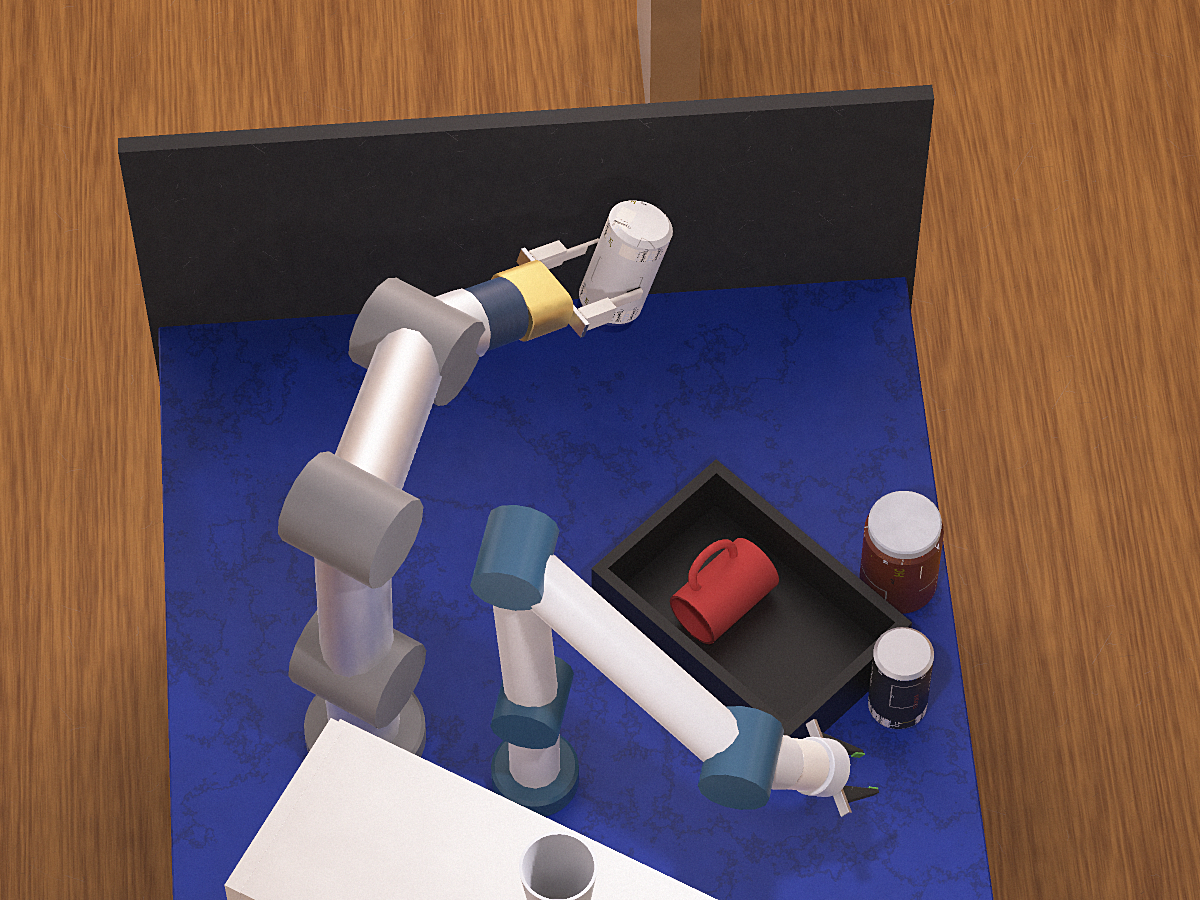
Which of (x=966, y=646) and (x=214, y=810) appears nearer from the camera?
(x=214, y=810)

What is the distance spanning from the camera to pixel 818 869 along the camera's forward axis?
4429 mm

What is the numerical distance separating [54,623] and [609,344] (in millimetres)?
1015

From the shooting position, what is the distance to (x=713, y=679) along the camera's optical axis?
14.701 feet

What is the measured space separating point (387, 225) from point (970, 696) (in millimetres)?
1146

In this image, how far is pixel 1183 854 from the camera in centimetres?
521.0

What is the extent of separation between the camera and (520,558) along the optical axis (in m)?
4.03

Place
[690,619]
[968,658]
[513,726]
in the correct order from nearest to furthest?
[513,726], [690,619], [968,658]

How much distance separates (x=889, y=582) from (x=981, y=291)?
3.951 ft

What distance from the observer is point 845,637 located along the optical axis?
4.58 meters

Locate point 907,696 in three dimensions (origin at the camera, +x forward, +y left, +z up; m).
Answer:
(4.448, -0.335, -0.268)

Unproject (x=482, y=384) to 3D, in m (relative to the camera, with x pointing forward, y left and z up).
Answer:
(4.755, 0.137, 0.076)

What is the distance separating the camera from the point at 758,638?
4.58 m

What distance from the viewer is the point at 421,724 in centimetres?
448.4

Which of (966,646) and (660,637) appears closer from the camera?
(660,637)

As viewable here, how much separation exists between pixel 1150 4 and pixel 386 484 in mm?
2173

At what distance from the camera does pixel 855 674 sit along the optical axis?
4.47 m
